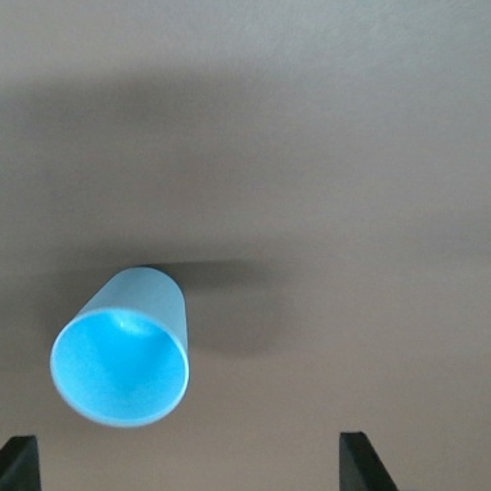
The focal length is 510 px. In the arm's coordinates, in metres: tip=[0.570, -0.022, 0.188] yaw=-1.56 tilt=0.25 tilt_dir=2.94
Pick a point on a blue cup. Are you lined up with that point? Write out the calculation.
Blue cup: pixel (120, 364)
Where the gripper would land: (220, 240)
Gap right in the picture ≈ -0.066 m
Gap up in the picture ≈ -0.076 m
Picture right, in the arm's axes = (cos(yaw), sin(yaw)) = (cos(-1.56), sin(-1.56)) = (0.011, -1.000)
Picture up, in the arm's axes = (-sin(yaw), cos(yaw)) = (1.000, 0.011)
Move = gap right * picture right + gap up * picture up = -0.066 * (0.011, -1.000) + (-0.076) * (1.000, 0.011) = (-0.077, 0.065) m
Goal = tip + move = (0.570, -0.022) + (-0.077, 0.065) = (0.493, 0.043) m
Distance to move = sqrt((-0.077)^2 + 0.065^2) = 0.101 m
Lined up (within 0.02 m)? 0.101 >= 0.02, so no
